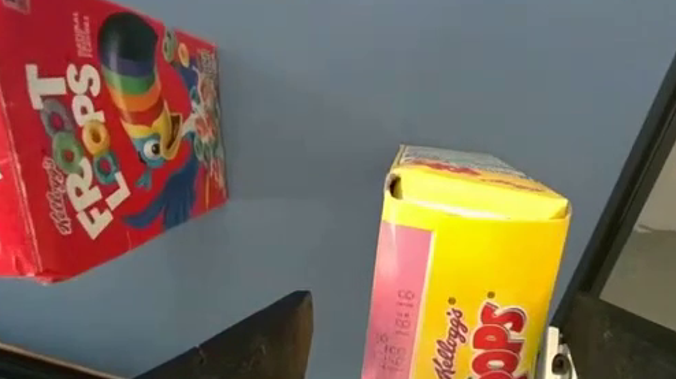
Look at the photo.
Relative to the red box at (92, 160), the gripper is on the right.
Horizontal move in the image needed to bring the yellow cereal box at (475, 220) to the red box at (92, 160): left.
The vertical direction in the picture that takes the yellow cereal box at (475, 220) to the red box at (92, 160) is up.
